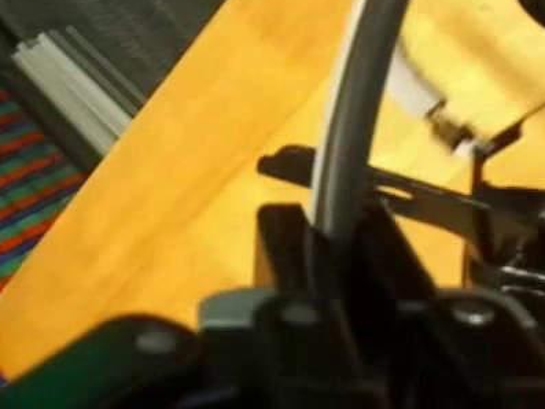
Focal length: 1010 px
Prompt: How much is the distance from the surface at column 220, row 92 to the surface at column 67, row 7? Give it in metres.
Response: 0.93 metres.

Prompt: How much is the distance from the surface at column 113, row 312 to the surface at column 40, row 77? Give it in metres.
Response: 0.77 metres.

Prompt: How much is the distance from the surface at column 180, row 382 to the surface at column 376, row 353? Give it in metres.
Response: 0.04 metres.

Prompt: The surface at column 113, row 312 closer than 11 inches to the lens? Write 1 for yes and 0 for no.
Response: 0

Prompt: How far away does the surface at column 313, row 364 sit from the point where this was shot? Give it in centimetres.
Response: 12 centimetres.

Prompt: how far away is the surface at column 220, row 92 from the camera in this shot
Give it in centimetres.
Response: 55 centimetres.

